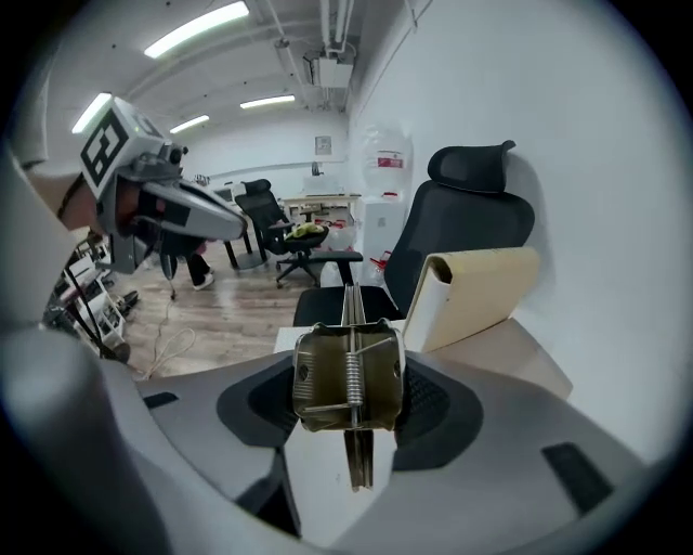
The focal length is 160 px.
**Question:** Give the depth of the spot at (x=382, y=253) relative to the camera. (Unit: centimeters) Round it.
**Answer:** Depth: 124 cm.

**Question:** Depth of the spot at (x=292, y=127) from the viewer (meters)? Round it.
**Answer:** I'd estimate 3.59 m.

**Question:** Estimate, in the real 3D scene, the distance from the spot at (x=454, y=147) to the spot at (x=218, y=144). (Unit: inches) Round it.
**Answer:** About 241 in.

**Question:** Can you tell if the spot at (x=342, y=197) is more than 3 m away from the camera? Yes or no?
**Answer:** no

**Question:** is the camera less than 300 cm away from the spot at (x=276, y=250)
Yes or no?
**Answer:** yes

